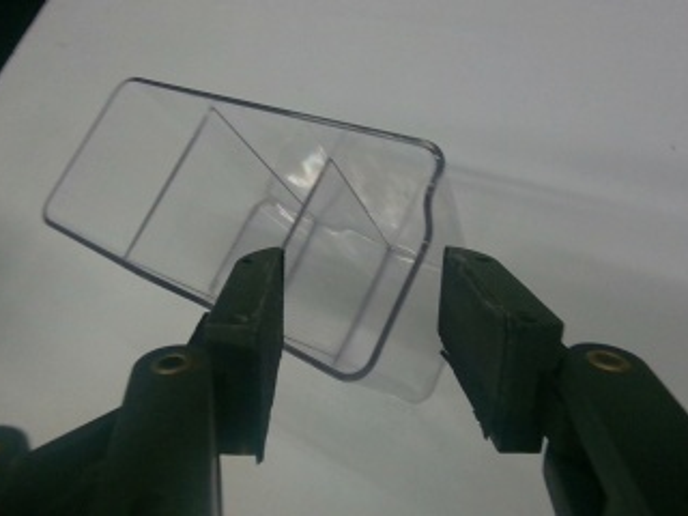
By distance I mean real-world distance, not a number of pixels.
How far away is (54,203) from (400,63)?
10.11 inches

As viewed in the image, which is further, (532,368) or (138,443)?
(532,368)

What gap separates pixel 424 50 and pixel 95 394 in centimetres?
26.1

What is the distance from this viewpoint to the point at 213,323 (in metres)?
0.07

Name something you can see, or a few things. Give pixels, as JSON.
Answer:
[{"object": "clear plastic box", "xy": [244, 222]}]

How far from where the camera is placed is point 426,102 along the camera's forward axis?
243 millimetres

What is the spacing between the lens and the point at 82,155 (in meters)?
0.33

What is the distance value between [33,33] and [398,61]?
38.0cm

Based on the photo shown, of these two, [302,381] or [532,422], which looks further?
[302,381]

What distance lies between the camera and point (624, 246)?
0.615 ft

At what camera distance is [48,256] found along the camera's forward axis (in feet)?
1.00

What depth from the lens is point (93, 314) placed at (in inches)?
10.75

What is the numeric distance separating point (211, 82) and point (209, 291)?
0.488 ft

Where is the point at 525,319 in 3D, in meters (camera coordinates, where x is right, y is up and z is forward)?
(0.028, -0.009, 0.073)

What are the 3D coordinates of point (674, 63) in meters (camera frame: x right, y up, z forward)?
(0.141, 0.083, 0.205)

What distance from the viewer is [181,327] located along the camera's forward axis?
0.25 metres

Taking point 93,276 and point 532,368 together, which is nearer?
point 532,368

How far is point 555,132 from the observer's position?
0.21m
